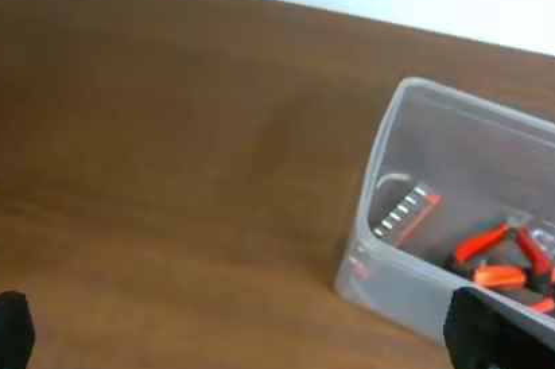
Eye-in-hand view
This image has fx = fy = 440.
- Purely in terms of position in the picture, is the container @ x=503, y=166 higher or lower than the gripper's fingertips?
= higher
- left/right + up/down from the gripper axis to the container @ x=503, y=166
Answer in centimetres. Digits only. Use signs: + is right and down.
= [23.8, 10.9]
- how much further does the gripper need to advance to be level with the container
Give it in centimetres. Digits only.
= 28.4
